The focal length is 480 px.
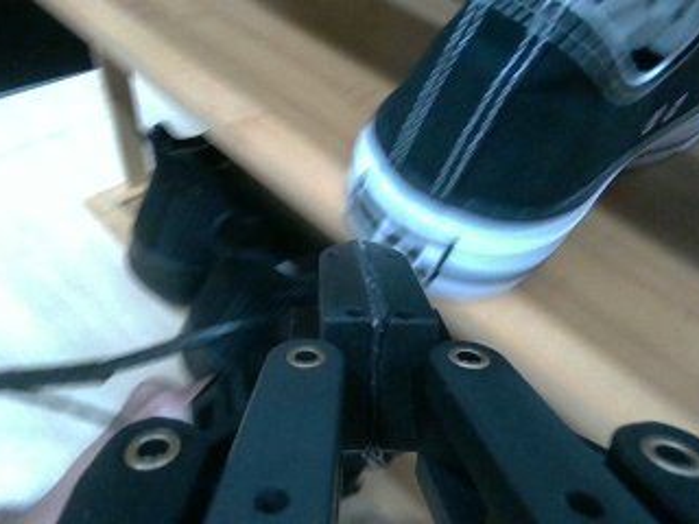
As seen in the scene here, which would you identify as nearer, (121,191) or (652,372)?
(652,372)

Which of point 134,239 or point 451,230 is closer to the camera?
point 451,230

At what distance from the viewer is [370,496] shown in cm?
28.1

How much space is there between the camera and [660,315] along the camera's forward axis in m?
0.164

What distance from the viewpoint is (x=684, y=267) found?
182 millimetres

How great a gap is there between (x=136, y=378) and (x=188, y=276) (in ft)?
0.250

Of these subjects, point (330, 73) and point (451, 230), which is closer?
point (451, 230)

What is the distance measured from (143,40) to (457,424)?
0.215 meters

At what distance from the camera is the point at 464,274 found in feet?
0.438

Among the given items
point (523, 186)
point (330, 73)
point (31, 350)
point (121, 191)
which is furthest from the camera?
point (121, 191)

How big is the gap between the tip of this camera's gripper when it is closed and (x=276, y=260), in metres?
0.114

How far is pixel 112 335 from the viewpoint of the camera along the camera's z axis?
0.314 metres

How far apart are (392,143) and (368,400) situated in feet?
0.248

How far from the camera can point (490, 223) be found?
12.5cm

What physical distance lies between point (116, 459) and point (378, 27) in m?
0.264

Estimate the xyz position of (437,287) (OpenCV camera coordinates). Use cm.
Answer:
(2.5, 0.7, 13.7)

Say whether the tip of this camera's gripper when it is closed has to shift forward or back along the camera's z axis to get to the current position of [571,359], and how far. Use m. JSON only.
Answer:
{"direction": "forward", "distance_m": 0.030}

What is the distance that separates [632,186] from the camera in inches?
8.25

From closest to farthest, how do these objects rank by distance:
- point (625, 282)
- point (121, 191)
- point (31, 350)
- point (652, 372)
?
point (652, 372)
point (625, 282)
point (31, 350)
point (121, 191)

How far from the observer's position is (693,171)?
22.6cm

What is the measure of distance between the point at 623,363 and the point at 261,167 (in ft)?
0.439

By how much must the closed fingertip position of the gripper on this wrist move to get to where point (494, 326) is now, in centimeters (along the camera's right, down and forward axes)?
(4.3, 1.3, 3.1)

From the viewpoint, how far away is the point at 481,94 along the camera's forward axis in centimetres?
11.6

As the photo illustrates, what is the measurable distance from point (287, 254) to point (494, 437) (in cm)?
20.3

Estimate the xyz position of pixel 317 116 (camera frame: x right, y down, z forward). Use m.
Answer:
(-0.014, -0.061, 0.199)

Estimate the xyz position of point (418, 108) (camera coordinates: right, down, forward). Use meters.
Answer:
(0.018, -0.040, 0.126)

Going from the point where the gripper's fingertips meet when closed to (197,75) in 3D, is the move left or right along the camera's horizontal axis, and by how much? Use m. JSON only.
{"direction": "left", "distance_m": 0.064}
